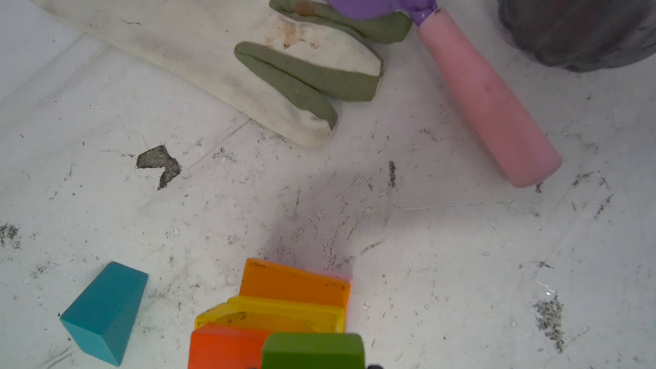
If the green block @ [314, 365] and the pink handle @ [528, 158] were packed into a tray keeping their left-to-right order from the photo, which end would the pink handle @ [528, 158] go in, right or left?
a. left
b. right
b
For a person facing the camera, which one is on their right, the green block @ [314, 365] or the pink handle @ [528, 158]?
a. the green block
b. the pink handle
a
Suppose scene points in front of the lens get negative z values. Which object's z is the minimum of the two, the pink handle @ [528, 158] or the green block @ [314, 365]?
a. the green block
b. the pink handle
b
